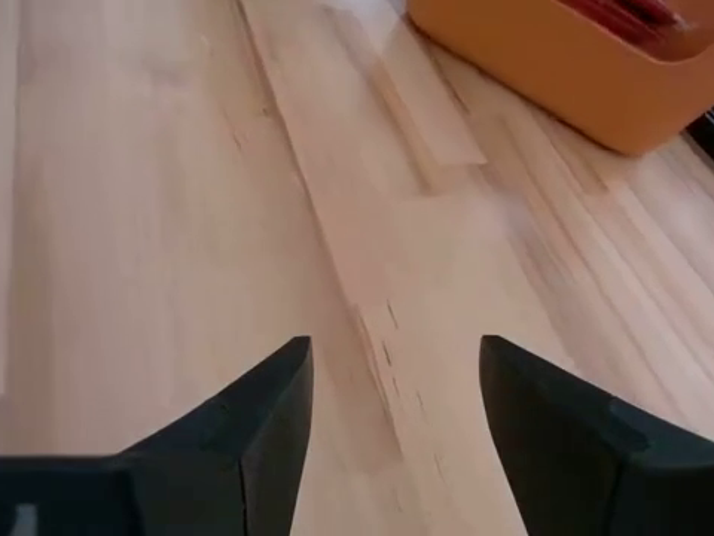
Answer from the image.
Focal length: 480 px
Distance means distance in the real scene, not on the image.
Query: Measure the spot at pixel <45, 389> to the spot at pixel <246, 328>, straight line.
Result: 77 millimeters
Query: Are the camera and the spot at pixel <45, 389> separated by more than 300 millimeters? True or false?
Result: False
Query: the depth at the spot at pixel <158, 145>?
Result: 257 millimeters
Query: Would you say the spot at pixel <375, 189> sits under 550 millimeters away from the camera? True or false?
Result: True
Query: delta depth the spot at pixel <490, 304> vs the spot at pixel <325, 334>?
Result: 39 millimeters
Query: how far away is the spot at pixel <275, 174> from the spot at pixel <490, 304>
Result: 137 millimeters
